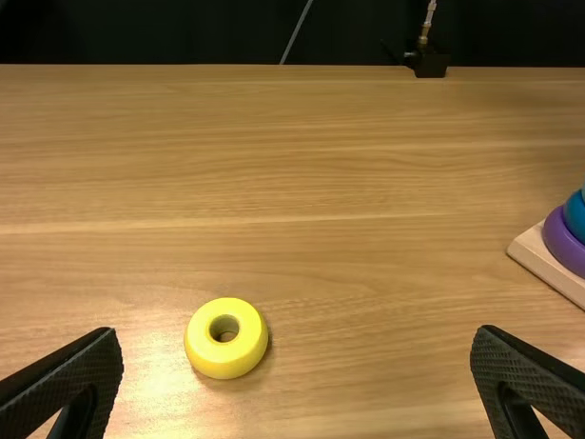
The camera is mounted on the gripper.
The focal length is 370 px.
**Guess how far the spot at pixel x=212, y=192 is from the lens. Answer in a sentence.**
Seen from the camera, the spot at pixel x=212, y=192 lies at a depth of 33.7 cm.

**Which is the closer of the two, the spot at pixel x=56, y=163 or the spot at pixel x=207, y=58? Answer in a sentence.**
Comparing how far the spot at pixel x=56, y=163 and the spot at pixel x=207, y=58 are from the camera, the nearer is the spot at pixel x=56, y=163.

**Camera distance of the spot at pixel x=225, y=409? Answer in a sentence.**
The spot at pixel x=225, y=409 lies at roughly 19.9 cm from the camera.

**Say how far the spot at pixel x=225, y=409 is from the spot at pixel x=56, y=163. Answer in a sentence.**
The Euclidean distance from the spot at pixel x=225, y=409 to the spot at pixel x=56, y=163 measures 29.9 cm.

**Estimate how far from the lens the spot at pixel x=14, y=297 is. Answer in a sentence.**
The camera sees the spot at pixel x=14, y=297 at a depth of 24.6 cm.

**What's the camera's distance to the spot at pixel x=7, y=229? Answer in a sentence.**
In this image, the depth of the spot at pixel x=7, y=229 is roughly 29.3 cm.

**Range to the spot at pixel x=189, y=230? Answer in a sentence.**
The distance between the lens and the spot at pixel x=189, y=230 is 30.0 cm.

